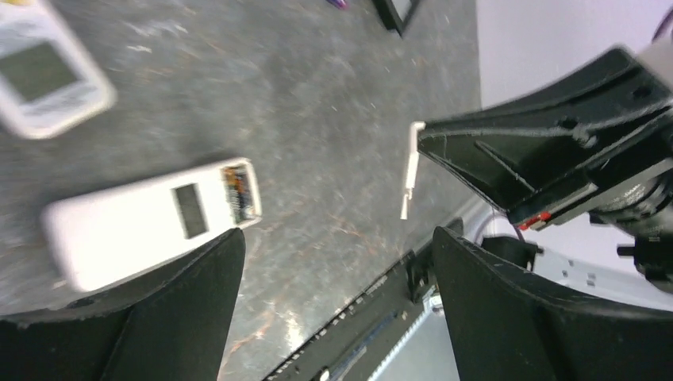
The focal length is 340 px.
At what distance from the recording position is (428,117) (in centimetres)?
53.2

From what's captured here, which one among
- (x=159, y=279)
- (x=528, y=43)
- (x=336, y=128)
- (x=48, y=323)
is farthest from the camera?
(x=528, y=43)

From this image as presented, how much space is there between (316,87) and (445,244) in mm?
255

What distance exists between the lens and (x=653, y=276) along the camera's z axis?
258mm

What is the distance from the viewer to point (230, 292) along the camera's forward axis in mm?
129

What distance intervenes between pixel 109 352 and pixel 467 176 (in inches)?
7.76

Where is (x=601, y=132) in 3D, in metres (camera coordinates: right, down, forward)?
(0.135, -0.031, 0.177)

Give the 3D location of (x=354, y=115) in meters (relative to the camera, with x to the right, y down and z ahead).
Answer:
(0.014, -0.087, 0.392)

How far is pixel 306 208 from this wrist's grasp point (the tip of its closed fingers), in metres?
0.197

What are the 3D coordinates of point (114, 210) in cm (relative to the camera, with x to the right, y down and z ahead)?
(-13.3, 1.1, 19.9)

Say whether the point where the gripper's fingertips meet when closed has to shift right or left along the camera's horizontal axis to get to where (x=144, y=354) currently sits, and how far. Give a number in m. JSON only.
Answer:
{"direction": "left", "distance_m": 0.040}

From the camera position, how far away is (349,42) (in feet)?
1.237

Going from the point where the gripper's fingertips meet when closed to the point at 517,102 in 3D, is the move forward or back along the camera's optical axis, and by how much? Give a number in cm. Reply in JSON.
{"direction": "forward", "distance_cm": 4.7}

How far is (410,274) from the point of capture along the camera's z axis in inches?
19.94

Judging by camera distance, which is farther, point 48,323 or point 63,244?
point 63,244

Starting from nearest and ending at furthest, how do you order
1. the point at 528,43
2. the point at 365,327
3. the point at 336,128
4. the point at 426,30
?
1. the point at 336,128
2. the point at 365,327
3. the point at 426,30
4. the point at 528,43

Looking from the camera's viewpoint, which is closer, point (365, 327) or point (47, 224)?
point (47, 224)

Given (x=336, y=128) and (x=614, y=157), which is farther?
(x=336, y=128)

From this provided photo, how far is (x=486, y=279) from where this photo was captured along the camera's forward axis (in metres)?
0.093

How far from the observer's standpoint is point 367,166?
416 mm

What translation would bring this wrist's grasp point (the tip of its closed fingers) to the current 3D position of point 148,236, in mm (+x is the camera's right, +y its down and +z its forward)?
(-119, 10, 64)

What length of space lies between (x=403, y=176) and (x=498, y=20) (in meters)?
0.429

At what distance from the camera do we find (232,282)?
0.432 ft

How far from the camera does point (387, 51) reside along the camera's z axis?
1.427ft

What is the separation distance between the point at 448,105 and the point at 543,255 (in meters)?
0.280

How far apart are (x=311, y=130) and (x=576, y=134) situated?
22.6cm

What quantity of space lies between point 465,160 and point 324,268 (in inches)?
8.44
